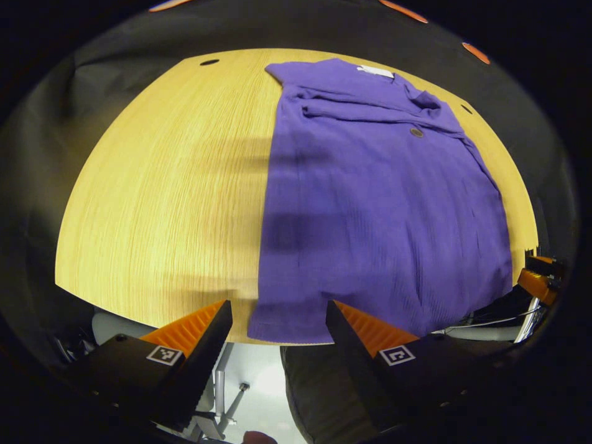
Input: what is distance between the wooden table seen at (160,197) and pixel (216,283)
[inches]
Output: Around 5.7 inches.
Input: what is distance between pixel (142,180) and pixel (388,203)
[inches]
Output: Around 13.1 inches.
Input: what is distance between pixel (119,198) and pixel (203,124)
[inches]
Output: Around 7.4 inches.
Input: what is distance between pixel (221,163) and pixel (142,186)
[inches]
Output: Around 4.9 inches.
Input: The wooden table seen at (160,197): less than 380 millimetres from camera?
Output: Yes
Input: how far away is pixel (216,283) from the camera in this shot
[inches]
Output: 7.2 inches from the camera.
